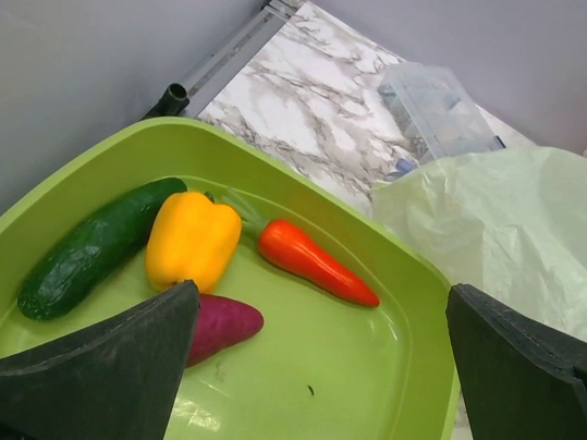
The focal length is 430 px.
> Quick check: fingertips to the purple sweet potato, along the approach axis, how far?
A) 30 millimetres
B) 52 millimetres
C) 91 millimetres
C
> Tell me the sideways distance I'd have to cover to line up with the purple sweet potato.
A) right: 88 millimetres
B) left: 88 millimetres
B
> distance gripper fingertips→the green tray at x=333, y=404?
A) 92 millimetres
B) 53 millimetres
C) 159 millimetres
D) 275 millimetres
D
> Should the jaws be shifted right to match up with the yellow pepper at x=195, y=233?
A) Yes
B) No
B
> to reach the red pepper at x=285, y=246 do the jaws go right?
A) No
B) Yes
A
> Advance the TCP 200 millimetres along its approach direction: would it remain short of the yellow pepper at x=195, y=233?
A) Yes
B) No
B
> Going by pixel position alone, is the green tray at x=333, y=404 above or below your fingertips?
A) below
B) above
A
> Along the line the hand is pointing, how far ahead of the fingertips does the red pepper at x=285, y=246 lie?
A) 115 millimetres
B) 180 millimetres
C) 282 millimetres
B
